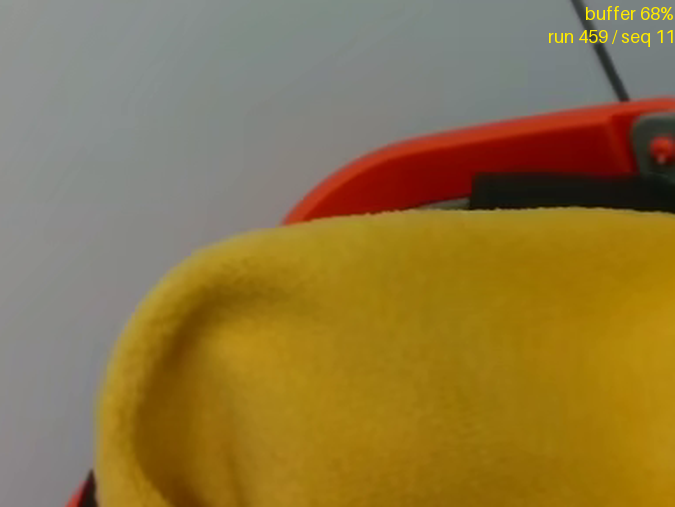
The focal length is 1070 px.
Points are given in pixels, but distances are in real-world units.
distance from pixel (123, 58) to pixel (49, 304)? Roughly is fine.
72mm.
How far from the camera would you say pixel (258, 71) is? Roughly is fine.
309mm.
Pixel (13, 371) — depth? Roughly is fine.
297mm.
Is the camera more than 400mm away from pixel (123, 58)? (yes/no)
No.
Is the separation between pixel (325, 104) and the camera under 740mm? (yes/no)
Yes.
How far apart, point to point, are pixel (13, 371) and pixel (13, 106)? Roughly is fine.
74mm.
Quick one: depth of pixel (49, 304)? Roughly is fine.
298mm.
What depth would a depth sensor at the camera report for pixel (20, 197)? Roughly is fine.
296mm.
